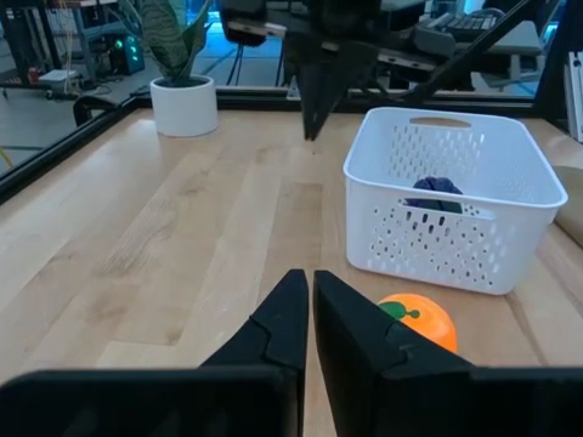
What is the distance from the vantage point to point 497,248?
295 millimetres

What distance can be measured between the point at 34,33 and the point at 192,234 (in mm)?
4148

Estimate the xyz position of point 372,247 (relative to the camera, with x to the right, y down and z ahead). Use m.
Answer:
(0.063, 0.023, 0.313)

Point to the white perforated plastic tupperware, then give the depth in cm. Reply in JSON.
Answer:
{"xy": [493, 155], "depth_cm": 43.2}

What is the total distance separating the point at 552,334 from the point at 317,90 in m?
0.243

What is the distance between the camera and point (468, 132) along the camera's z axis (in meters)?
0.434

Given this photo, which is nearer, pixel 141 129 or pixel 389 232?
pixel 389 232

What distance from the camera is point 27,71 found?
348.9 centimetres

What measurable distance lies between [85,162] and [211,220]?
0.237 meters

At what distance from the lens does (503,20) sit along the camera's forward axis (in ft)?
2.078

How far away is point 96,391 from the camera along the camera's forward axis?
3.4 centimetres

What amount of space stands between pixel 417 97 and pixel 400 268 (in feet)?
1.626

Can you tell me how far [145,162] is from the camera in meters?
0.515

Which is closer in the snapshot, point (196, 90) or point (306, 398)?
point (306, 398)

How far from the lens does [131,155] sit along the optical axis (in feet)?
1.739

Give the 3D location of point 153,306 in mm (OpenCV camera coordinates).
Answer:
(-104, 67, 292)

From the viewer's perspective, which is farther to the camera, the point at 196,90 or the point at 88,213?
the point at 196,90

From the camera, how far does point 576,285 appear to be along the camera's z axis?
0.318 metres
